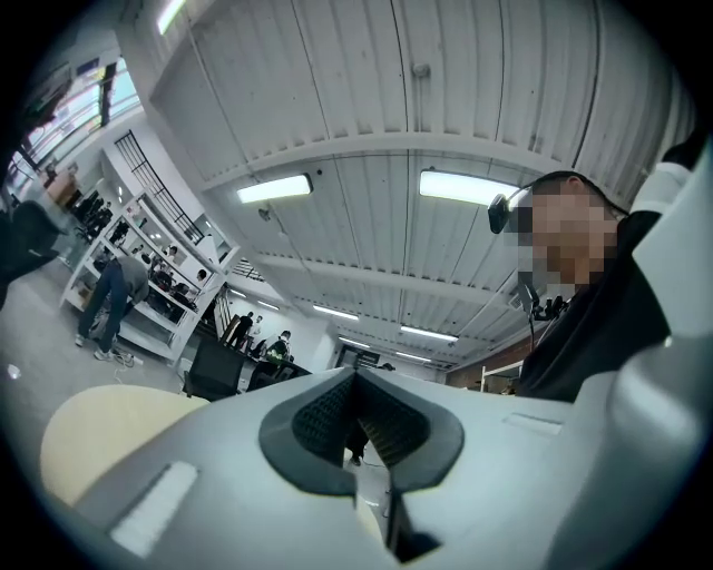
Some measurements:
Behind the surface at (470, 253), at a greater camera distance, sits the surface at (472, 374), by 7 feet.
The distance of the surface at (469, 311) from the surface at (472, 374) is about 9 feet.
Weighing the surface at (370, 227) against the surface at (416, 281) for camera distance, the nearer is the surface at (370, 227).
